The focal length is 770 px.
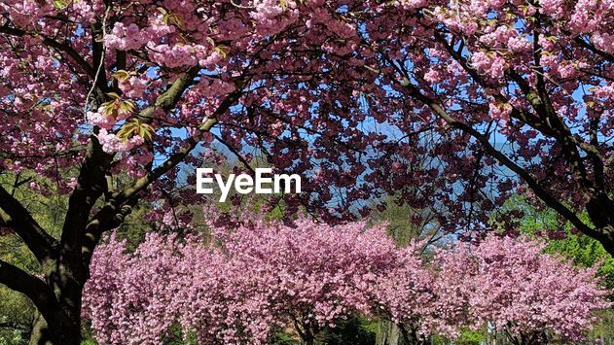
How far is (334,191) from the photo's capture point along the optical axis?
480 inches

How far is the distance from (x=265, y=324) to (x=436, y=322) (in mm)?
8576

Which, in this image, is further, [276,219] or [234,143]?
[276,219]

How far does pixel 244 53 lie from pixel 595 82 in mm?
4386

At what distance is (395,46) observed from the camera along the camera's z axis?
8.74 metres

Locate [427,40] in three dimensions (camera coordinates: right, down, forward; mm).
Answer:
(1363, -1487, 8632)

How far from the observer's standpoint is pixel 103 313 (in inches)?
1443

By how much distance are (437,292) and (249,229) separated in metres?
9.96

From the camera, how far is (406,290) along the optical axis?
1483 inches

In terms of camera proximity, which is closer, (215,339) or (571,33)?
(571,33)

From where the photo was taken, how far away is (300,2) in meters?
6.39

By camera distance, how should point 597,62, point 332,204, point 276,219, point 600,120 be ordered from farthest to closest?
point 276,219 > point 332,204 > point 600,120 > point 597,62

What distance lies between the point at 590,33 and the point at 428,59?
8.89 ft

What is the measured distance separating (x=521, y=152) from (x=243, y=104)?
4.23 m

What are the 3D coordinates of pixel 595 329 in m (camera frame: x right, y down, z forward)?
(24.50, 13.36, 63.86)

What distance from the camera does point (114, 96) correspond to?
5801mm

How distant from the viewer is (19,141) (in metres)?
10.5

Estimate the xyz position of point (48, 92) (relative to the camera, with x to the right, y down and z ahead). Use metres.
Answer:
(-3.36, -1.04, 10.35)

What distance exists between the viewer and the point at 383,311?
38.5 metres

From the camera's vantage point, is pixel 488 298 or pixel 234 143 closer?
pixel 234 143

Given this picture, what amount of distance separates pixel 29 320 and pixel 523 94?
30.9 metres

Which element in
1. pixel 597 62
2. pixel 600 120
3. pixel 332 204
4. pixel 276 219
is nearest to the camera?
pixel 597 62

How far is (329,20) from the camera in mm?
6903
